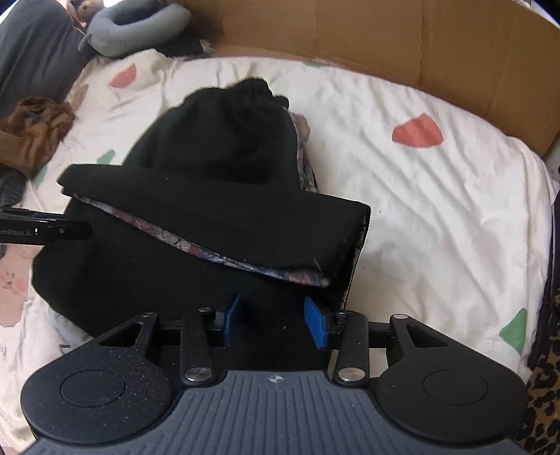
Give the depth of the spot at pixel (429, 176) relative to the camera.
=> 229 millimeters
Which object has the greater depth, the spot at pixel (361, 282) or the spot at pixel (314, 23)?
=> the spot at pixel (314, 23)
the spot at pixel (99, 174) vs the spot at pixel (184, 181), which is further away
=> the spot at pixel (99, 174)
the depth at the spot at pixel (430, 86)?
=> 292 millimeters
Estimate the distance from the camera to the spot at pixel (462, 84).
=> 248 millimeters
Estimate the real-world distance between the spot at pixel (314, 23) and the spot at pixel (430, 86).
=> 231 millimeters
